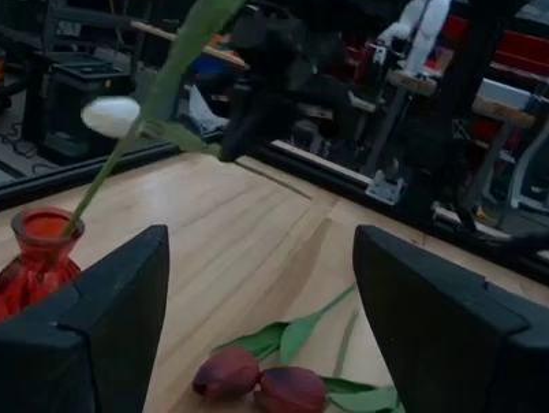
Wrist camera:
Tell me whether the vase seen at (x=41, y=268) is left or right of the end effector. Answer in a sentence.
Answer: With the gripper as reference, the vase seen at (x=41, y=268) sits to the left.
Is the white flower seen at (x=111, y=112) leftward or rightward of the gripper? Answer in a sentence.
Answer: The white flower seen at (x=111, y=112) is positioned to the gripper's left.
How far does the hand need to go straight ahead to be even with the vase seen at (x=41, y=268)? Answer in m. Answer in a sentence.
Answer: In the pointing direction, the distance still to close between the jaws and the vase seen at (x=41, y=268) is 0.104m.
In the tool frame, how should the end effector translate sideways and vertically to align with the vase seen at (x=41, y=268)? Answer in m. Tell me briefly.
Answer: Move the gripper 0.107m to the left and 0.072m down.
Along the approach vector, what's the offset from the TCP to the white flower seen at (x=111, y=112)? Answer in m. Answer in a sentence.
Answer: The fingertips would draw level with the white flower seen at (x=111, y=112) after a forward move of 0.122m.
